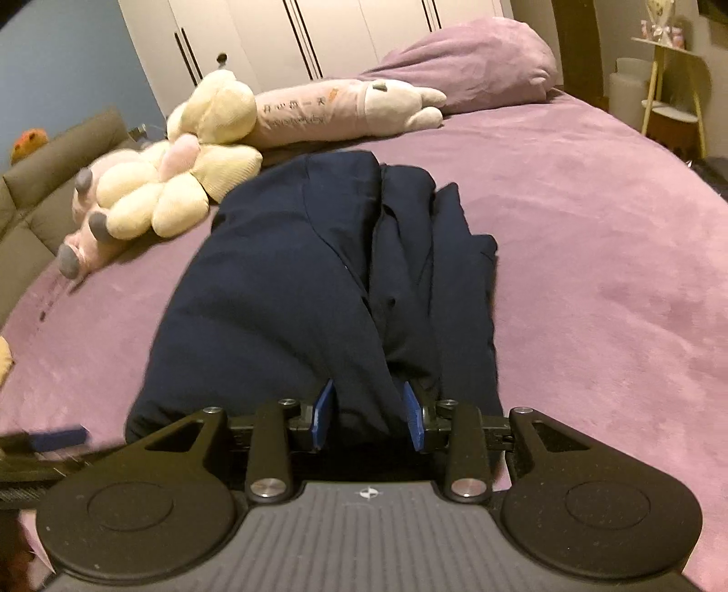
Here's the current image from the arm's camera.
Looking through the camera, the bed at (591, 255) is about 0.280 m away.
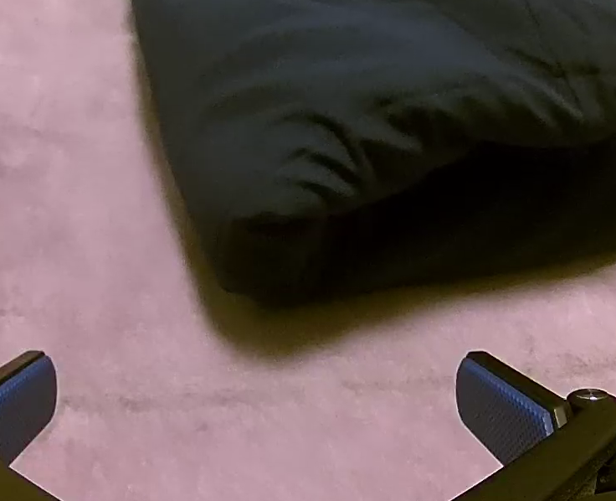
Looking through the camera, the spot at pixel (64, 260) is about 0.293 m away.
